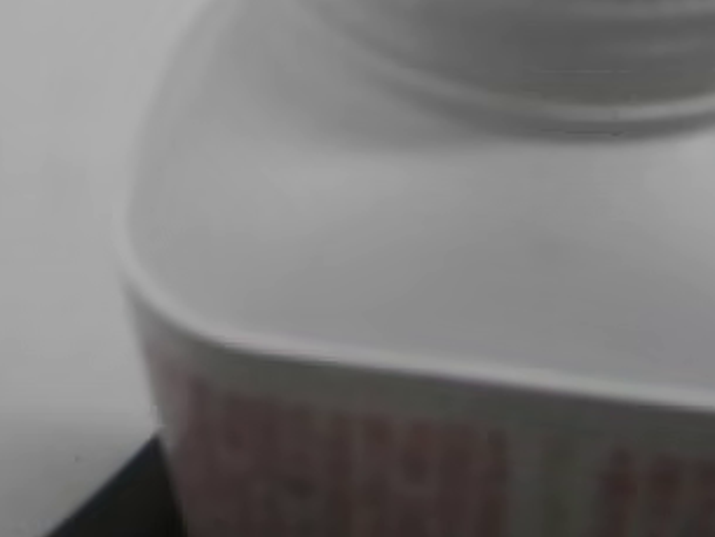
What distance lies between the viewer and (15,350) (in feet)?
0.560

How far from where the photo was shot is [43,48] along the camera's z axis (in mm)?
218

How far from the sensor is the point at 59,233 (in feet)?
0.608

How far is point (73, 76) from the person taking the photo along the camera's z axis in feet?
0.697

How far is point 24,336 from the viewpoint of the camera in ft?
0.567

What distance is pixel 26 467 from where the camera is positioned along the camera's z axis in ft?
0.519

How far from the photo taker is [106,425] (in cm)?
16.1

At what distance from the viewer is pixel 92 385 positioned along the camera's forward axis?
6.53 inches
